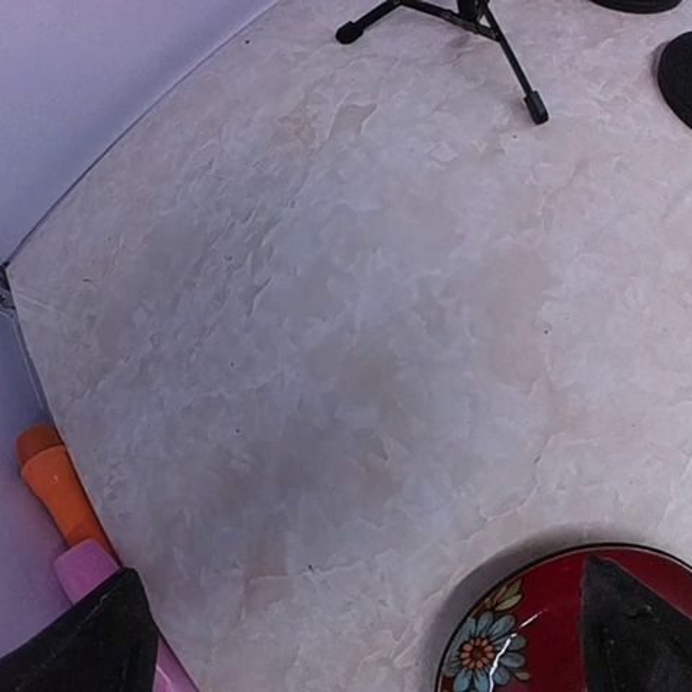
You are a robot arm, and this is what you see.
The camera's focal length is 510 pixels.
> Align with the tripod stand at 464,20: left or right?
right
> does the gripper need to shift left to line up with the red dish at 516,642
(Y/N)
N
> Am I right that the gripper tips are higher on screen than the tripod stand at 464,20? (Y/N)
N
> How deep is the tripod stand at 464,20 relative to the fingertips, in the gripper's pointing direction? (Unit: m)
0.33
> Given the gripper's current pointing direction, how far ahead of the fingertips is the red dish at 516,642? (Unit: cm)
7
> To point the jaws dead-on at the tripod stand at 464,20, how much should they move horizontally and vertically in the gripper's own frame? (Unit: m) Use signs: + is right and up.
0.08, 0.16
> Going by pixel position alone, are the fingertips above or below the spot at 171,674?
above
